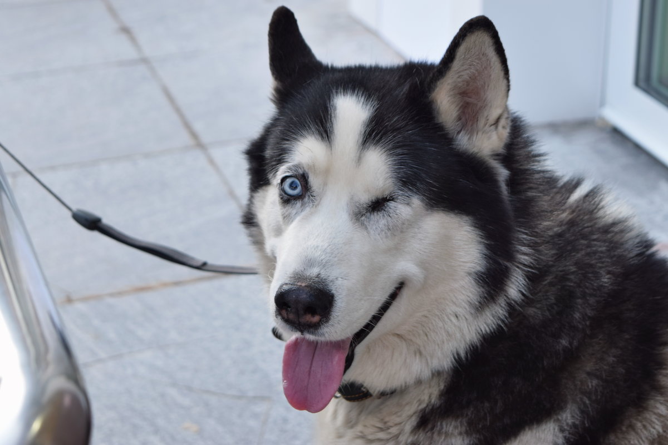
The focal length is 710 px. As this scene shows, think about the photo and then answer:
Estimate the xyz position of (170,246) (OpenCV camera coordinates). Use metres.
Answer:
(-1.10, 0.16, 4.72)

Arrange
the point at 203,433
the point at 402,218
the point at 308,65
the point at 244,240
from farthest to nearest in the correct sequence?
the point at 244,240, the point at 203,433, the point at 308,65, the point at 402,218

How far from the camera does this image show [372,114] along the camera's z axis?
7.41 feet

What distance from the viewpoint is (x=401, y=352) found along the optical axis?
2.33 m

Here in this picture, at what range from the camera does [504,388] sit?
219cm

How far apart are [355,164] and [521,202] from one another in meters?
0.57

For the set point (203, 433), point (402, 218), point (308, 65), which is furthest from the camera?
point (203, 433)

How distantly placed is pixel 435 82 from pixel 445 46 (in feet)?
13.1

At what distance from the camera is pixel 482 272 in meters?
2.21

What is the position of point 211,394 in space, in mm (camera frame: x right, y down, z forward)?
(-622, 872, 3570)

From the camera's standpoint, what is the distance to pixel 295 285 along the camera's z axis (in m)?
2.05

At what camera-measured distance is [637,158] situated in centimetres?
541

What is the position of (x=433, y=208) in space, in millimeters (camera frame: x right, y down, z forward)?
(311, -44, 2195)

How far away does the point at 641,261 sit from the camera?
7.55 ft

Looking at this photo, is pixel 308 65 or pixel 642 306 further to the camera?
pixel 308 65

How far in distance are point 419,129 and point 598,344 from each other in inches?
34.4

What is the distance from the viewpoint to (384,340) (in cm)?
236

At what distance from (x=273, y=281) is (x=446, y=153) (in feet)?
2.24

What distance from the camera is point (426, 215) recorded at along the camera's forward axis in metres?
2.19

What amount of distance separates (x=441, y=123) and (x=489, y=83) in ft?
0.70

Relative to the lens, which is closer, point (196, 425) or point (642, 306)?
point (642, 306)

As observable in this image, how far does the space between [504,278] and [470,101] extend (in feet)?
1.88

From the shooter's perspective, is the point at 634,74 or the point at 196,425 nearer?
the point at 196,425
